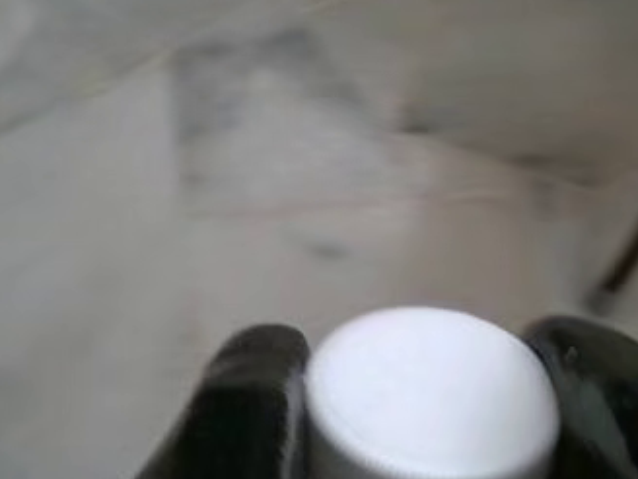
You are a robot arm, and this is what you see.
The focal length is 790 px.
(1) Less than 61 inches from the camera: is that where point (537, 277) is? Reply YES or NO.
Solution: YES
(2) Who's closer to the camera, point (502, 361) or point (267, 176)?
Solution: point (502, 361)
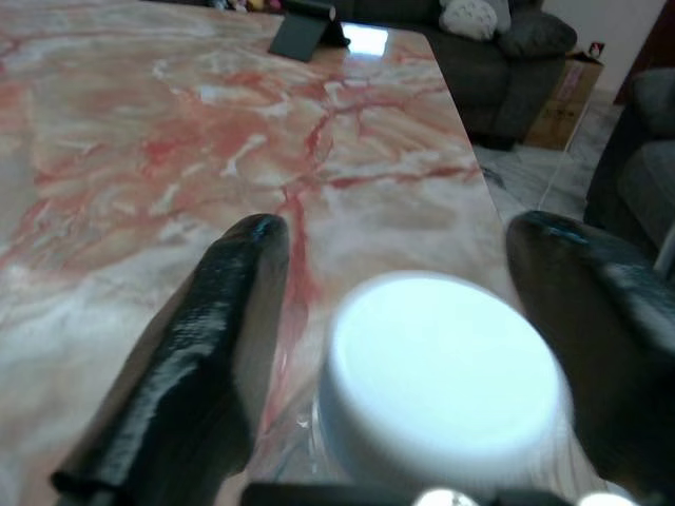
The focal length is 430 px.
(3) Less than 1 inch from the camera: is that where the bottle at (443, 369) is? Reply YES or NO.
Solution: NO
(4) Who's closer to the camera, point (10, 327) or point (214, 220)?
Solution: point (10, 327)
